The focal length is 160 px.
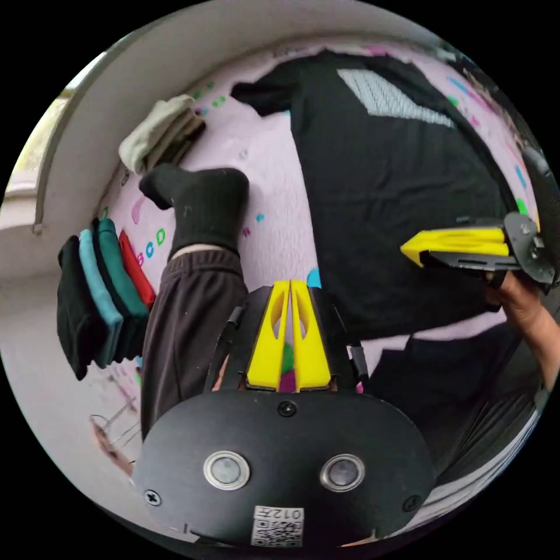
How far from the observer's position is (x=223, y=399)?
0.047m

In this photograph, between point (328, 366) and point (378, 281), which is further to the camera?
point (378, 281)

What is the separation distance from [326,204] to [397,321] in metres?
0.222

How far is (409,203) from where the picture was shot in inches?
7.66

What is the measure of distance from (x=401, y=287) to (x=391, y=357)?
0.124 m

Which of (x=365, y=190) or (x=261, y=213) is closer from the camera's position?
(x=365, y=190)

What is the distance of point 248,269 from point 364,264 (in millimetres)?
196

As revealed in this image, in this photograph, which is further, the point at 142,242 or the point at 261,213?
the point at 142,242

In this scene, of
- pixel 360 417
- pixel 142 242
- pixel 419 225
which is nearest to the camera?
pixel 360 417

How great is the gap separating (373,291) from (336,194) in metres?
0.165

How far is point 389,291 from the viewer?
0.736 feet

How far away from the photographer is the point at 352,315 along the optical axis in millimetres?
248

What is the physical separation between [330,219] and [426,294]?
20.1cm

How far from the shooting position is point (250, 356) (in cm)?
7.0

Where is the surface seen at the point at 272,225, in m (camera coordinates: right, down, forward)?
(-0.014, -0.100, 0.269)

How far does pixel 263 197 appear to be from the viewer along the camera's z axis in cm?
26.7

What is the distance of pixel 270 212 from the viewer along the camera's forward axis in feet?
0.876

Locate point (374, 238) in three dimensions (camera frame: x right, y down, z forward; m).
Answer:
(0.144, -0.071, 0.223)

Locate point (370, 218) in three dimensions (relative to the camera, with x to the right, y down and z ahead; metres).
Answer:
(0.139, -0.102, 0.220)

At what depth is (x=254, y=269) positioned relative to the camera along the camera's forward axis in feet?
0.950

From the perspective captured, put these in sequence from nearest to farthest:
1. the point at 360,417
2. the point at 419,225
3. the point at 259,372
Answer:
the point at 360,417
the point at 259,372
the point at 419,225

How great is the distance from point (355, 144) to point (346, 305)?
0.281 meters

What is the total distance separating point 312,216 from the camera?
247 millimetres
